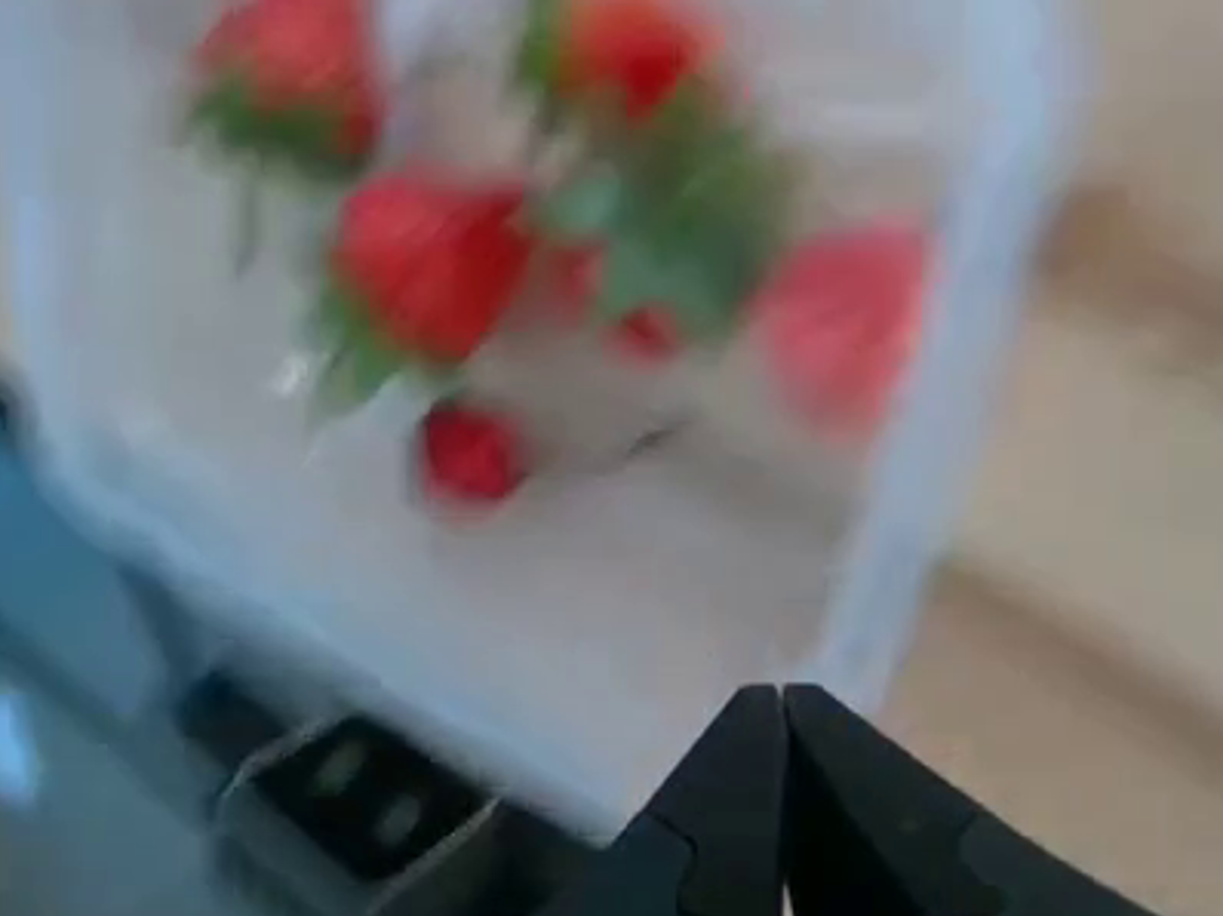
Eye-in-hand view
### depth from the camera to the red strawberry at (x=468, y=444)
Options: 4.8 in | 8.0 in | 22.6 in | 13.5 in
8.0 in

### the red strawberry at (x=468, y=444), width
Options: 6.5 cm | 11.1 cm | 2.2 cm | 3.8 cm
2.2 cm

